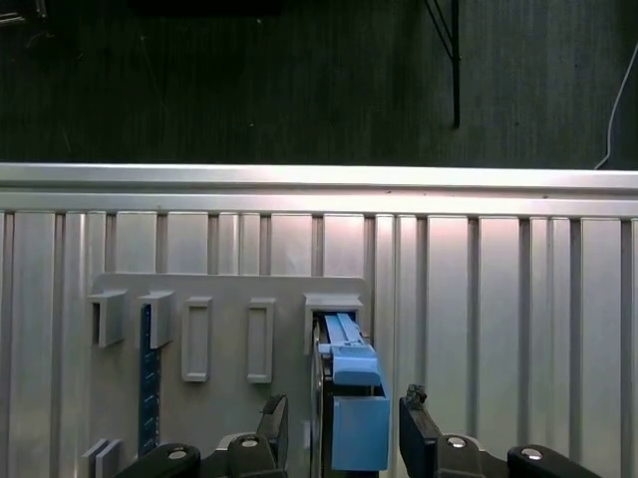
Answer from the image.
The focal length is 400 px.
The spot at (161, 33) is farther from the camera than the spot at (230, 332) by 33.3 in.
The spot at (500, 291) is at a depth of 11.8 in.
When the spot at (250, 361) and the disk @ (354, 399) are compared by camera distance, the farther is the spot at (250, 361).
